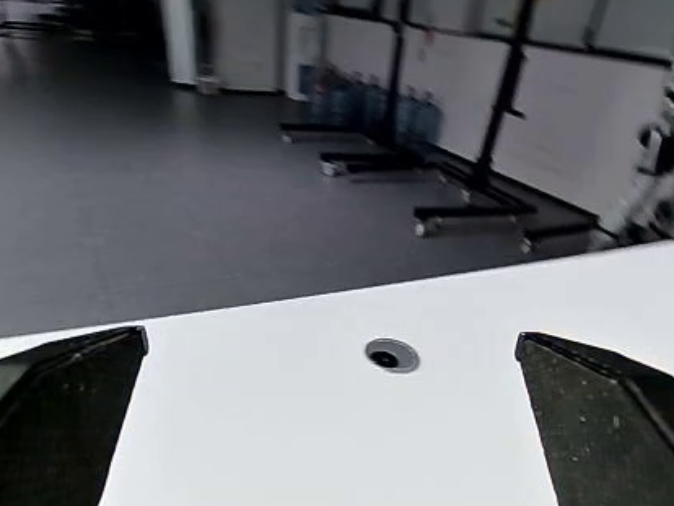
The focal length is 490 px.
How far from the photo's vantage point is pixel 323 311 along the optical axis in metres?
0.560

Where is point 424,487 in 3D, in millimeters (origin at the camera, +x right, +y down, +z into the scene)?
(66, 176, 355)

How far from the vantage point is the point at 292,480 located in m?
0.350

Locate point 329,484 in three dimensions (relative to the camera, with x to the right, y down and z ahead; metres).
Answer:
(-0.006, 0.171, 0.350)

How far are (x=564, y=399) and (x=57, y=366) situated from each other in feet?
0.254

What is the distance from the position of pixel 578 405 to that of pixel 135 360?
78mm

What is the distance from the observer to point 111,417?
0.269 feet

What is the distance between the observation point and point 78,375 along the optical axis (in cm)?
7.3

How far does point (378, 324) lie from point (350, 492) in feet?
0.742

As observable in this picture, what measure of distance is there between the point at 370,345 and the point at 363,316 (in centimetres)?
5.4

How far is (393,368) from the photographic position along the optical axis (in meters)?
0.480

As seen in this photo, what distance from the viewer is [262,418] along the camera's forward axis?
0.402 metres

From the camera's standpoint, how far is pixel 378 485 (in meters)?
0.353

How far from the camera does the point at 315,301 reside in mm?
576

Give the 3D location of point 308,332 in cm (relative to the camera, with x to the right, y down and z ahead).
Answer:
(-3.1, 8.6, 52.0)

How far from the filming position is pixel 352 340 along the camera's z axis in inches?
20.21
